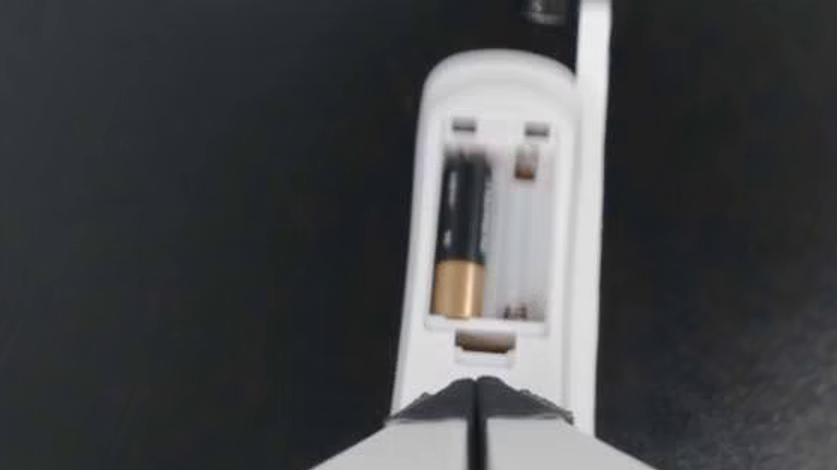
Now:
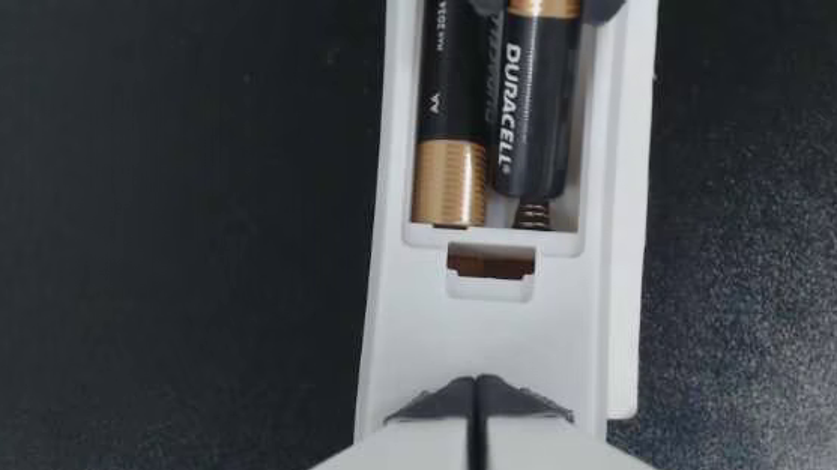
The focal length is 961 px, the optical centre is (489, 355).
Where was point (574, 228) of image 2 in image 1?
[544, 319]
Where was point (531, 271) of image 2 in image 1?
[513, 347]
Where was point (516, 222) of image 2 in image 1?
[503, 317]
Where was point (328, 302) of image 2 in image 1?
[368, 380]
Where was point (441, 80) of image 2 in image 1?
[452, 223]
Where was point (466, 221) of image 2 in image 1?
[468, 314]
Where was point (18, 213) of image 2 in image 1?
[148, 317]
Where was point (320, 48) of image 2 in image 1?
[368, 206]
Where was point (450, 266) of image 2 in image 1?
[456, 344]
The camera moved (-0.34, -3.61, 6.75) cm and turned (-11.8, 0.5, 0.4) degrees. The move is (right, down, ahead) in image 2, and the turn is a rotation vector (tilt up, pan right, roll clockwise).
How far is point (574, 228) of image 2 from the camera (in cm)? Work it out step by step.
Same point in image 1: (544, 319)
Lens distortion: small
Corrected for the turn = (544, 319) rotated by (11.8, -0.5, -0.4) degrees = (536, 116)
Shift in y = 116 - 228 = -112 px
Pixels from centre = 116 - 355 = -239 px
Depth = (focal length * move down - pixels from centre * move ahead) / shift = (961 * (-3.61) - (-239) * 6.75) / (-112) = (-3469.21 - (-1613.25)) / (-112) = -1855.96 / (-112) = 16.6 cm
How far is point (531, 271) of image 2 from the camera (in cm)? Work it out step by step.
Same point in image 1: (513, 347)
Lens distortion: small
Corrected for the turn = (513, 347) rotated by (11.8, -0.5, -0.4) degrees = (504, 146)
Shift in y = 146 - 271 = -125 px
Pixels from centre = 146 - 355 = -209 px
Depth = (focal length * move down - pixels from centre * move ahead) / shift = (961 * (-3.61) - (-209) * 6.75) / (-125) = (-3469.21 - (-1410.75)) / (-125) = -2058.46 / (-125) = 16.5 cm
